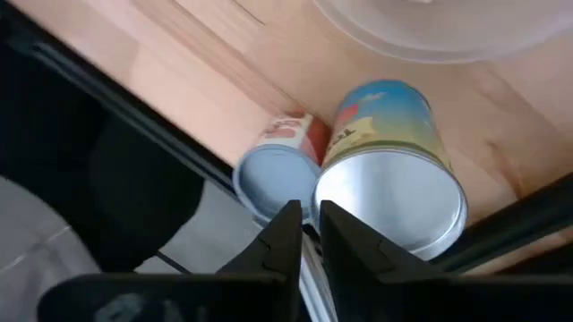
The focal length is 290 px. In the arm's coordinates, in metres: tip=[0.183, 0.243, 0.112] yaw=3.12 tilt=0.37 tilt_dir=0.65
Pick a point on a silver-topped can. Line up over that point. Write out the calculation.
Silver-topped can: pixel (387, 179)
Spot straight below the gripper: (323, 180)
Gap right in the image ≈ 0.026 m
Gap up in the image ≈ 0.006 m
Image right, in the arm's axes = (cos(yaw), sin(yaw)) = (cos(3.12), sin(3.12)) = (-1.000, 0.022)
Image up, in the arm's axes = (-sin(yaw), cos(yaw)) = (-0.022, -1.000)
Move = gap right × image right + gap up × image up = 0.026 × (-1.000, 0.022) + 0.006 × (-0.022, -1.000) = (-0.026, -0.005) m
New position = tip + move = (0.183, 0.243) + (-0.026, -0.005) = (0.157, 0.238) m
Distance to move = √((-0.026)² + (-0.005)²) = 0.026 m
Lined up to begin with (within 0.02 m)? 0.026 ≥ 0.02, so no
